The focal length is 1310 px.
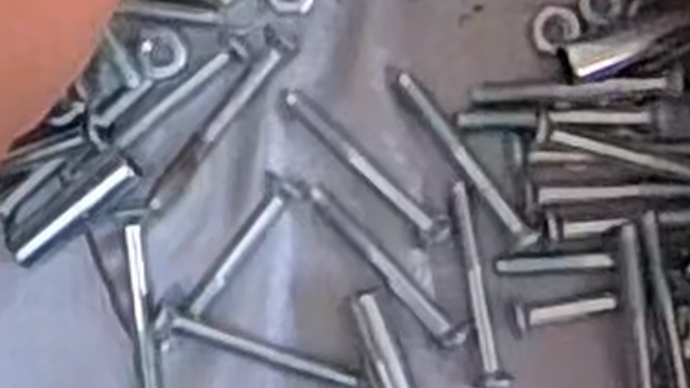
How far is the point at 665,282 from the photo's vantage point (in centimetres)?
34.7

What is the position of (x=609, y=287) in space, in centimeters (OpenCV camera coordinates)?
(7.2, 2.5, 35.3)

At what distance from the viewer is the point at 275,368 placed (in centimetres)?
34.8

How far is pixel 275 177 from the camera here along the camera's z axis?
0.348m

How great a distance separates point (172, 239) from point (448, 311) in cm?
7.6

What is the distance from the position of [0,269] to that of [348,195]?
3.69 inches

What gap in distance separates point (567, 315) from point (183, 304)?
0.103m

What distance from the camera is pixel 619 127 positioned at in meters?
0.355

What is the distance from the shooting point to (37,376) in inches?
13.55

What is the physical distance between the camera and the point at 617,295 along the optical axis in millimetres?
352

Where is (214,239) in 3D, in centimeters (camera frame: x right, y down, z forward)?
(-3.5, 1.2, 34.7)

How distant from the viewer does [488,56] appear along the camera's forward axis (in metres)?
0.353

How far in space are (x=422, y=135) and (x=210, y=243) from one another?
0.208ft

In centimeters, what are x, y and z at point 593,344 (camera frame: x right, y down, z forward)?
(6.7, 4.1, 35.4)

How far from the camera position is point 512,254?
1.145ft

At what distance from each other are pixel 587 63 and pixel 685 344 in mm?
83

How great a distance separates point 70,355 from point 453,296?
10.3 centimetres

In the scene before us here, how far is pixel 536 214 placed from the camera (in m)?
0.348
